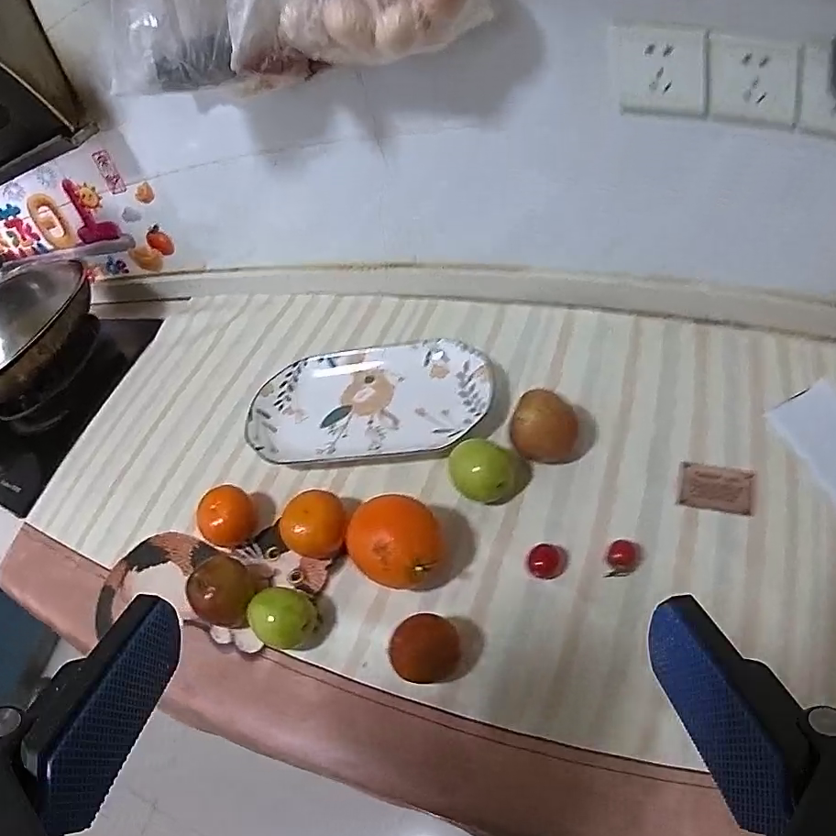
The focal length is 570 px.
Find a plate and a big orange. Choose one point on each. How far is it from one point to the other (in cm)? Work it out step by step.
Plate: pixel (390, 400), depth ≈ 62.0 cm
Big orange: pixel (395, 541), depth ≈ 44.2 cm
Offset in the image plane ≈ 12.3 cm
Depth offset = 62.0 - 44.2 = 17.8 cm
Distance = √(offset in the image plane² + depth offset²) = √(12.3² + 17.8²) = 21.6 cm
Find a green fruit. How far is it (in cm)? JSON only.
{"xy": [282, 615], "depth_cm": 44.5}
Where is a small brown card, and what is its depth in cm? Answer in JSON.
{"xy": [705, 487], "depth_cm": 47.0}
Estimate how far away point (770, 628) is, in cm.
37.6
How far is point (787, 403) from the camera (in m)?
0.486
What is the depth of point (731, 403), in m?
0.519
